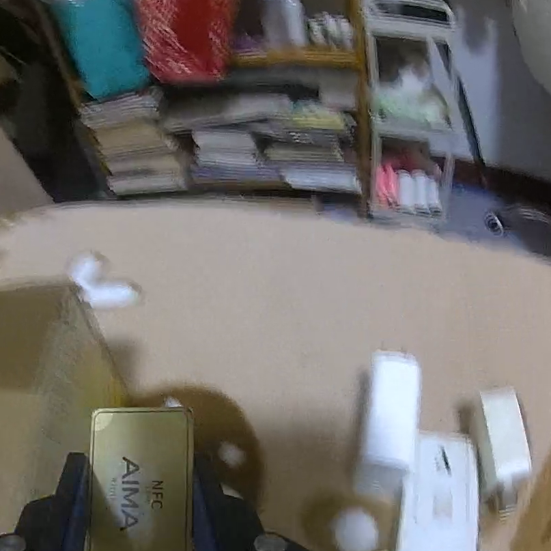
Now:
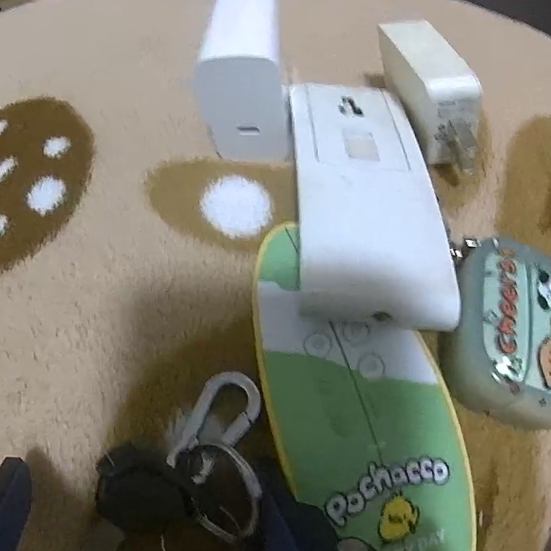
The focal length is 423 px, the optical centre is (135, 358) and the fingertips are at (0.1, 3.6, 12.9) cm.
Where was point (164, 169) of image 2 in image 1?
[313, 498]
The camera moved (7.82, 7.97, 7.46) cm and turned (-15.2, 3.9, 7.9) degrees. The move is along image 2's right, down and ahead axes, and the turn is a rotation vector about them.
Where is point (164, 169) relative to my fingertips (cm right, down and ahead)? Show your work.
Same point in image 1: (313, 498)
Lens distortion: too large to triangulate
Depth by eye: about 15.1 cm
Right of the camera: about 1.1 cm
Down from the camera: about -7.3 cm
Offset = (right, down, depth) - fingertips = (1.1, -7.3, 15.1) - (0.1, 3.6, 12.9) = (1.0, -10.9, 2.2) cm
Is that point where the fingertips would close? no
